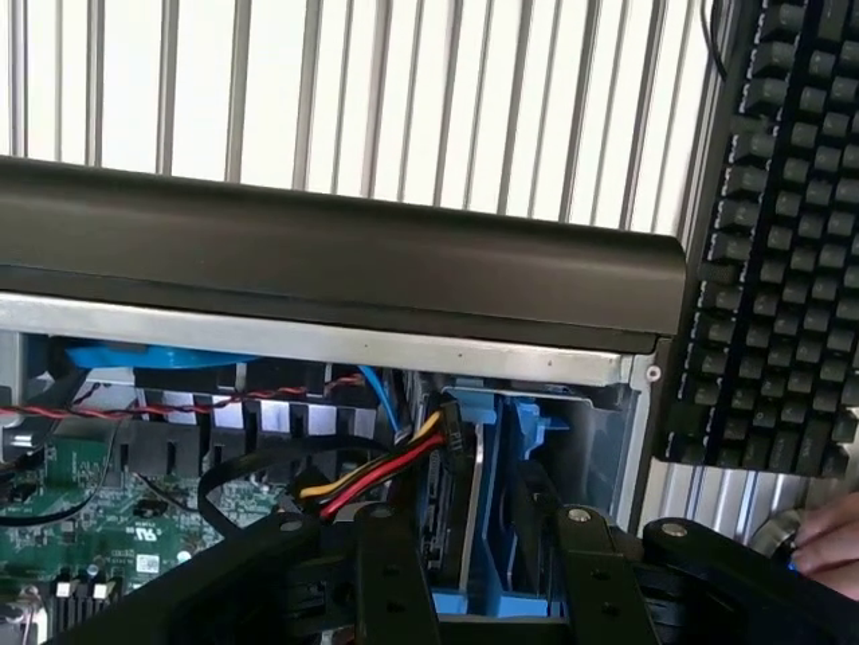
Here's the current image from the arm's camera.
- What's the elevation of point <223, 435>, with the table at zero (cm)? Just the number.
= 9.7
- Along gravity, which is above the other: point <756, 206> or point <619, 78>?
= point <756, 206>
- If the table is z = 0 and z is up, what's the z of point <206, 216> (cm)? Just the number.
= 17.4
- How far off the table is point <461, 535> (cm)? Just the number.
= 15.6
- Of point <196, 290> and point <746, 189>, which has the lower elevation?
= point <746, 189>
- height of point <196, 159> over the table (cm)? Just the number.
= 0.0
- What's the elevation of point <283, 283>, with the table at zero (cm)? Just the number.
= 17.6
